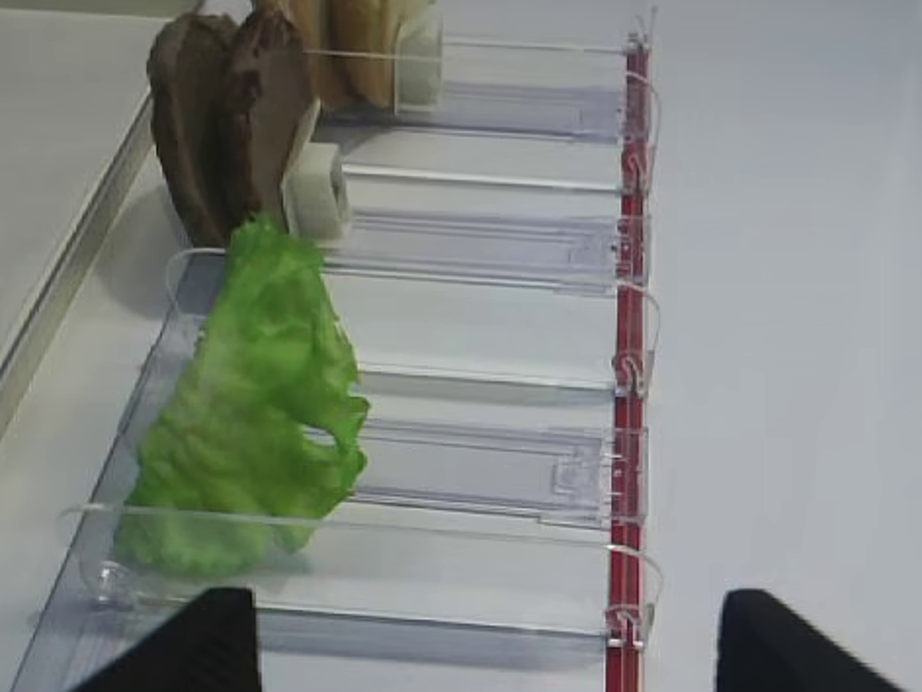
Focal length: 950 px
[request] Tell the distance of the fingers tips to the lettuce at (270, 376). In mm, please. Leave out the unit.
[reply] 176
[request] Tell the distance of the fingers tips to the red strip. In mm, please. Leave out the unit.
[reply] 186
